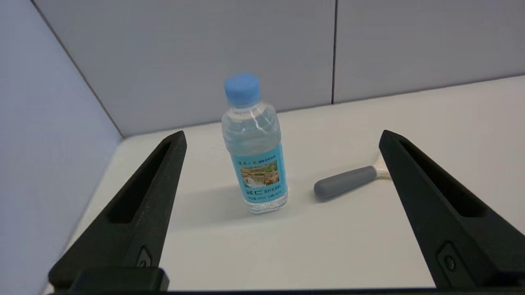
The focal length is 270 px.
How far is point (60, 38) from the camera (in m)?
0.376
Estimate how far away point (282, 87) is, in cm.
46.5
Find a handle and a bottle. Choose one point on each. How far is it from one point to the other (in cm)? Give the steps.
Handle: at (347, 180), depth ≈ 33.9 cm
Bottle: at (250, 122), depth ≈ 25.2 cm
Offset in the image plane ≈ 13.6 cm
Depth offset = 33.9 - 25.2 = 8.7 cm
Total distance = sqrt(offset in the image plane^2 + depth offset^2) = sqrt(13.6^2 + 8.7^2) = 16.1 cm
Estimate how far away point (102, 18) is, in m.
0.365
